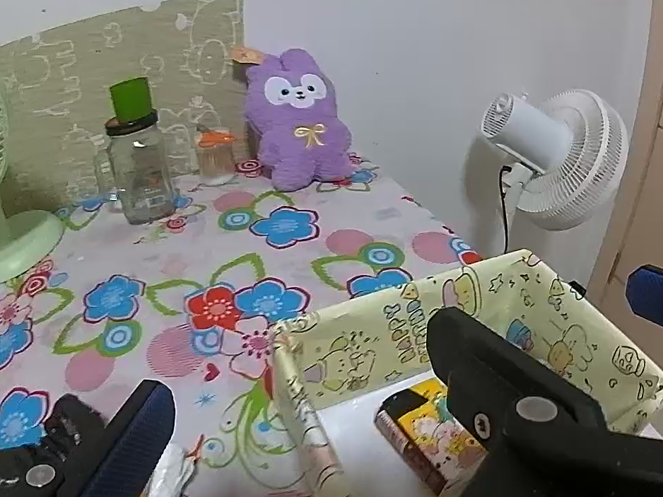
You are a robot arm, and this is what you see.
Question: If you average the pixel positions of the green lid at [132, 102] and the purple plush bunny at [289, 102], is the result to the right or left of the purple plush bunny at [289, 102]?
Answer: Left

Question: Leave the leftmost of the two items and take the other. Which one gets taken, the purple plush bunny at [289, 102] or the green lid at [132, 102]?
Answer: The purple plush bunny

